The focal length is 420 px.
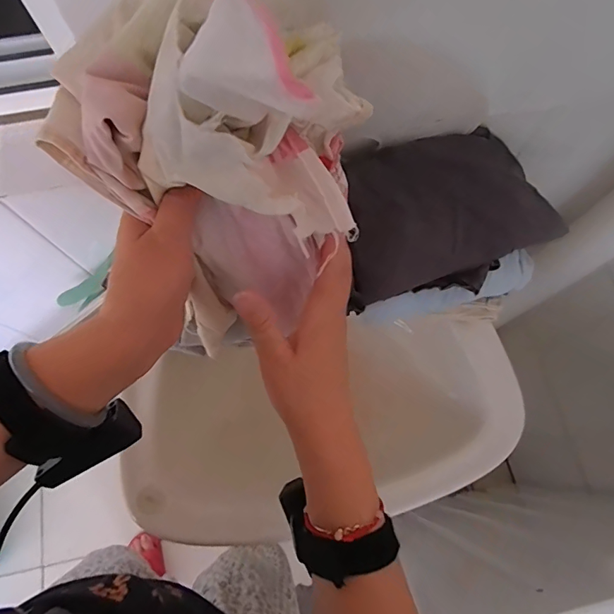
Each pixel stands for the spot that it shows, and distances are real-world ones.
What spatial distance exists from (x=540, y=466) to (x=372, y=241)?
945 mm

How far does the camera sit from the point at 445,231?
0.43 metres

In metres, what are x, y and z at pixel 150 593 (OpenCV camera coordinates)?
(-0.134, 0.245, 0.361)

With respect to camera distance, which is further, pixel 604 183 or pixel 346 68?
pixel 604 183

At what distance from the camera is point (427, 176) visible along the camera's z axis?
436mm

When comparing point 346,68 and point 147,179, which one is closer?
point 147,179

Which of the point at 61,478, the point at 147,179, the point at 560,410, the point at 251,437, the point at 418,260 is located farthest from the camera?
the point at 560,410

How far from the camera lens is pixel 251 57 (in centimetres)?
16.0

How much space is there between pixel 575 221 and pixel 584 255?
2.19 inches

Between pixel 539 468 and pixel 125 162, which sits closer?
pixel 125 162

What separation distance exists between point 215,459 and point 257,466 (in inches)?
1.97

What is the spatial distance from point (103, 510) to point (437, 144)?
119.8 centimetres

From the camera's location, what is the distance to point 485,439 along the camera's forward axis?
1.660ft

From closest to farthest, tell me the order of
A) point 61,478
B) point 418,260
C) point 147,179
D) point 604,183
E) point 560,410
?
point 147,179 < point 61,478 < point 418,260 < point 604,183 < point 560,410

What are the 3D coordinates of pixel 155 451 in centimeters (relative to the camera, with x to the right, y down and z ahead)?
(-17.6, 16.8, 49.2)

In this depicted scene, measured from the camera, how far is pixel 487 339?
544 mm

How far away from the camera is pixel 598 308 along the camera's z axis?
83.8cm

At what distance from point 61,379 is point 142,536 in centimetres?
107.5

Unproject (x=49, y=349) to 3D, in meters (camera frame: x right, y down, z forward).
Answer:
(-0.157, 0.026, 0.257)

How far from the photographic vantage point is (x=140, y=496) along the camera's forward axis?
471 mm

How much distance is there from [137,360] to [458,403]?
403 mm

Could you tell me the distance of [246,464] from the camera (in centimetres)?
49.8

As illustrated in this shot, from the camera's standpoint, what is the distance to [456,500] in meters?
1.19
